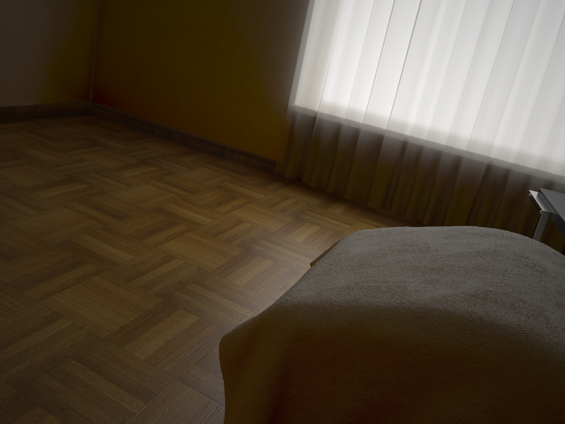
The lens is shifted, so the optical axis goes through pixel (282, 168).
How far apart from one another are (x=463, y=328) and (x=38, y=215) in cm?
175

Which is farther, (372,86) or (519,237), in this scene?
(372,86)

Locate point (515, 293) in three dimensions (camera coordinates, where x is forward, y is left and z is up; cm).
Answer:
(94, -45, -24)

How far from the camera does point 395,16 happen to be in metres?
2.56

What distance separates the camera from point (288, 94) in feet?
9.90

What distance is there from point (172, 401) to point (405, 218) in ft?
6.32

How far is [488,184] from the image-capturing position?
2526 mm

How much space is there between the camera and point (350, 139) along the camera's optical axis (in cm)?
281

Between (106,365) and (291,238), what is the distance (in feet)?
3.69

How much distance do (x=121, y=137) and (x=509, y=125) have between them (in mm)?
2395

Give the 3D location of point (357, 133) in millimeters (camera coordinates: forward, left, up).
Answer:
(2796, -432, 199)

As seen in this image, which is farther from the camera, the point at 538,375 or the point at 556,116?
the point at 556,116

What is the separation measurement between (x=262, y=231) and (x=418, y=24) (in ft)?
4.36

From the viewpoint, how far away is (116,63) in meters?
3.59

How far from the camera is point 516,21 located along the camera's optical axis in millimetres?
2326

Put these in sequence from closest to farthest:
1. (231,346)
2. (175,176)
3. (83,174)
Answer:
(231,346) → (83,174) → (175,176)

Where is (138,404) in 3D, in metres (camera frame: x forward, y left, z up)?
(1.16, 0.34, -0.56)

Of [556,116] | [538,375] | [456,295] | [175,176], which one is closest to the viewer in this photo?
[538,375]

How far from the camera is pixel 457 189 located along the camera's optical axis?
2.56m

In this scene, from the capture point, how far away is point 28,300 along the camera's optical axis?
1.46 meters

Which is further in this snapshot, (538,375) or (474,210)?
(474,210)

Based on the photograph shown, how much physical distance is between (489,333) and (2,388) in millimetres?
1075

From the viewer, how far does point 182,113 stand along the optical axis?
11.1 ft
